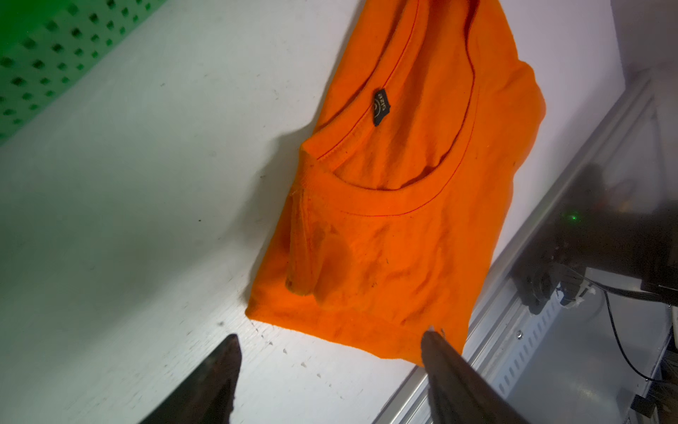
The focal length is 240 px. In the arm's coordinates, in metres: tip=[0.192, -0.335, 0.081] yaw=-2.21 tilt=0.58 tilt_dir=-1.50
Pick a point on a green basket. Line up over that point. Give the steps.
Green basket: at (57, 36)
Where the gripper would land: (293, 287)
Error right in the image: about -0.091 m
Error up in the image: about 0.112 m
Image right, in the arm's axes = (cos(yaw), sin(yaw)) = (cos(-2.21), sin(-2.21)) = (-0.597, -0.803)
Image up, in the arm's axes = (-sin(yaw), cos(yaw)) = (0.803, -0.597)
Move = error right * image right + error up * image up = -0.091 * (-0.597, -0.803) + 0.112 * (0.803, -0.597) = (0.144, 0.006) m
Target = tip + move = (0.192, -0.335) + (0.144, 0.006) = (0.336, -0.329) m
Length of the move = sqrt(0.144^2 + 0.006^2) = 0.144 m
Lined up already (within 0.02 m)? 0.144 >= 0.02, so no
